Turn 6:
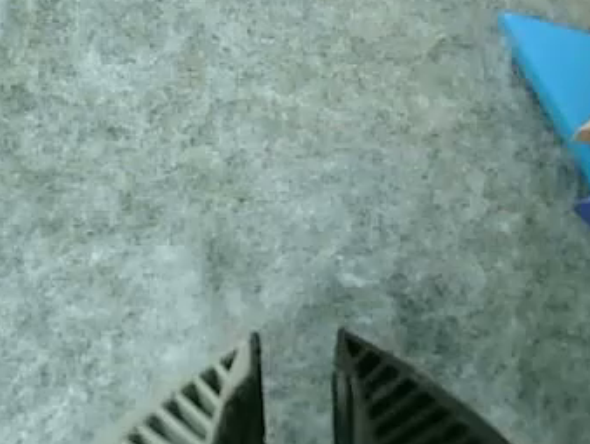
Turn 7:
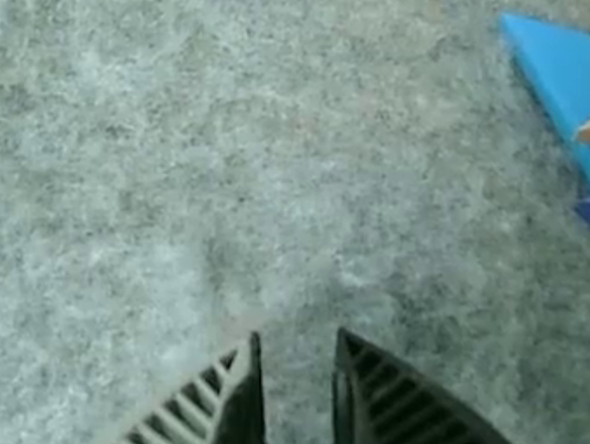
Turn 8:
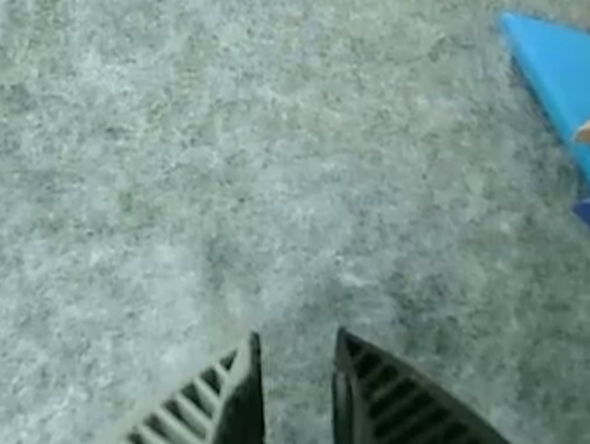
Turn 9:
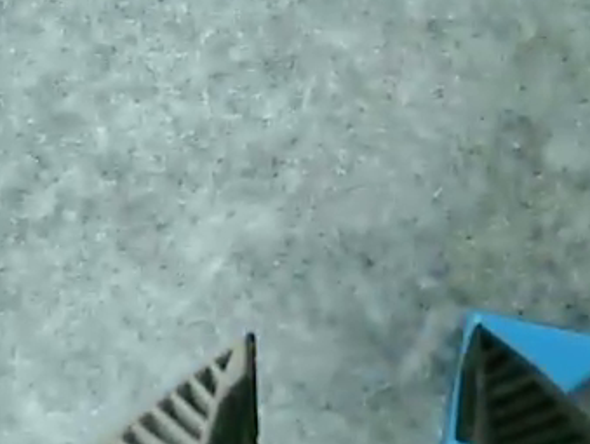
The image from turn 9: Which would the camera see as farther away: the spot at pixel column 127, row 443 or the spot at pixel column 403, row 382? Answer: the spot at pixel column 403, row 382
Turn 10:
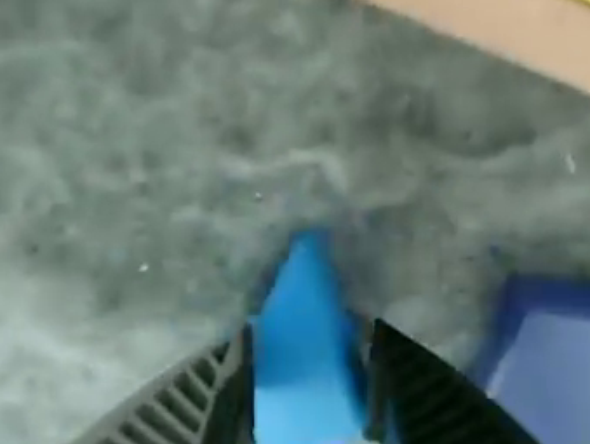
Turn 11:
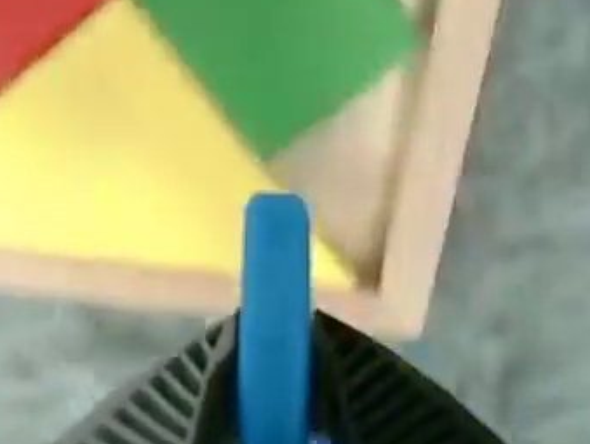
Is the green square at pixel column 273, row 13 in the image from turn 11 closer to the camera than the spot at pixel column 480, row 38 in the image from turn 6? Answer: yes
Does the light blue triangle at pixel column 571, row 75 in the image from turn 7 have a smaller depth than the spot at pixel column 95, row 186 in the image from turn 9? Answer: yes
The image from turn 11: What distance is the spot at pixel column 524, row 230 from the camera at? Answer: 16.0 cm
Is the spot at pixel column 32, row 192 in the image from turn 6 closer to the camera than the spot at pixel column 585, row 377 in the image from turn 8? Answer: no
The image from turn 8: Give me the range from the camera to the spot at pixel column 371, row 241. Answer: 15.2 cm
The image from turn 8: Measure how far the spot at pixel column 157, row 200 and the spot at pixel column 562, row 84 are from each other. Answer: 8.3 cm
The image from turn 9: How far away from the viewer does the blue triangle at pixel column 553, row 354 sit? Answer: 15.7 cm
